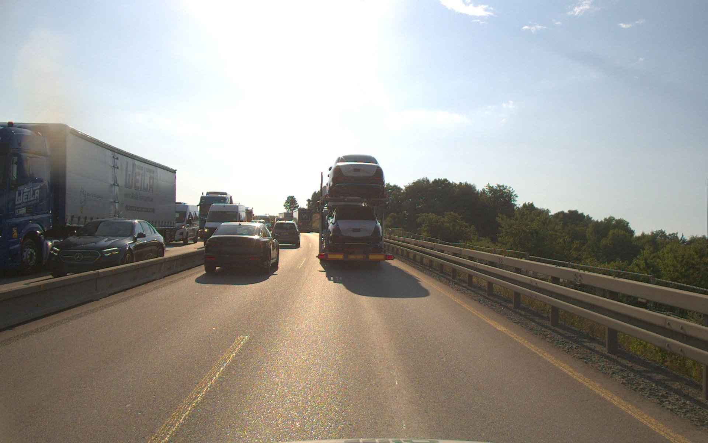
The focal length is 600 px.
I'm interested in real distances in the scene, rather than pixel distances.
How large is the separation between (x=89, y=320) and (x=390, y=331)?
180 inches

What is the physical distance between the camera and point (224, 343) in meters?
7.55

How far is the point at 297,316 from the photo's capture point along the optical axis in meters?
9.60

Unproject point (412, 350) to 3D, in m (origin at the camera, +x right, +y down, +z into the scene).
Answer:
(0.63, 1.51, 7.12)

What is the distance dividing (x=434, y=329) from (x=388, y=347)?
1.63m

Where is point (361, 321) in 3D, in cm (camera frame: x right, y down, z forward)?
(3, 158, 954)

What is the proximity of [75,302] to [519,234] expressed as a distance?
3467 centimetres

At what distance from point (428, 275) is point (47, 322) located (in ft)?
36.6

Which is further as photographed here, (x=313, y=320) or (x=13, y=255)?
(x=13, y=255)

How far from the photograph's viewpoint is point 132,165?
23.6 m

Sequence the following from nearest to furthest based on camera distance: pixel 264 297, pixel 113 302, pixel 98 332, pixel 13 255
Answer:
pixel 98 332 < pixel 113 302 < pixel 264 297 < pixel 13 255

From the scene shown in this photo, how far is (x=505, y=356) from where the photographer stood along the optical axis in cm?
689

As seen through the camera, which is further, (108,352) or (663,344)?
(108,352)

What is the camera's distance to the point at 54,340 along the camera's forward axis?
748 cm

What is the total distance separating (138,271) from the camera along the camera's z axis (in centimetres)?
1378

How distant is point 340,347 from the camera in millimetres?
7474

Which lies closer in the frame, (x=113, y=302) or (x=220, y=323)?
(x=220, y=323)

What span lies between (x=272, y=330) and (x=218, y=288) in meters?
5.45

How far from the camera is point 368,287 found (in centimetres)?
1439

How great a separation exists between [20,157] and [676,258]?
113ft

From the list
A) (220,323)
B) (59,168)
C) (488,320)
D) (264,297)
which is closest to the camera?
(220,323)

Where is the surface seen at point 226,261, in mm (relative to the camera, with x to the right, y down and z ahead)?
(-3549, 1092, 15830)

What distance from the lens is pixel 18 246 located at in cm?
1496
